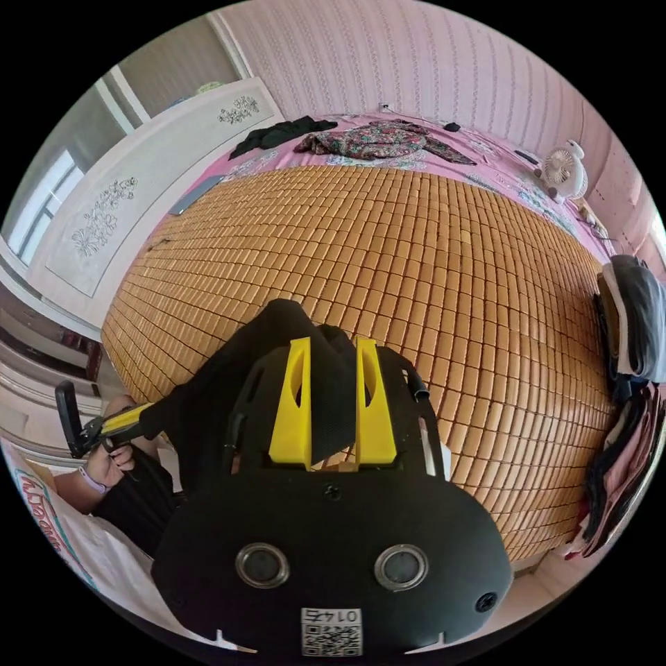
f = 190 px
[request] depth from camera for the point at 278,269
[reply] 34.6 cm
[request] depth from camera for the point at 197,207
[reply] 56.1 cm
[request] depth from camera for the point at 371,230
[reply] 34.3 cm
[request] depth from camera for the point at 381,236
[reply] 33.5 cm
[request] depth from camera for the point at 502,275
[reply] 26.5 cm
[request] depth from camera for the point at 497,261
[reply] 27.4 cm
